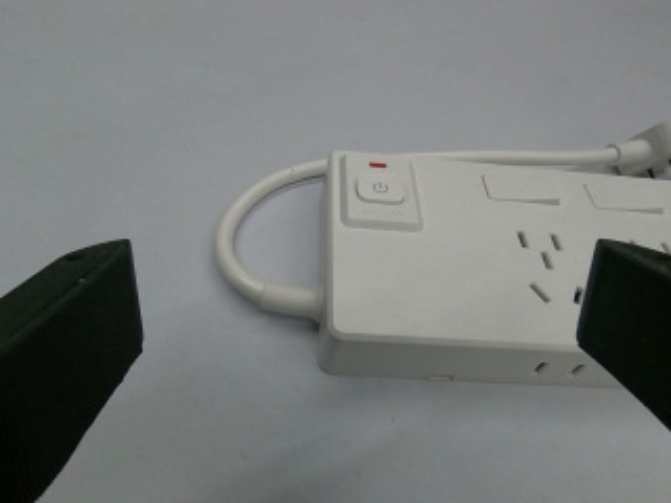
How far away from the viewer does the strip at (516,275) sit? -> 0.156 m
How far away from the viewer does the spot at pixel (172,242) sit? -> 0.179 m
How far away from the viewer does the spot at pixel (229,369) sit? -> 0.149 m
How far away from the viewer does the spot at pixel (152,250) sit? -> 0.175 m
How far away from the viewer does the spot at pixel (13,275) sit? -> 0.161 m
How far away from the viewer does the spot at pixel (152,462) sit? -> 0.129 m
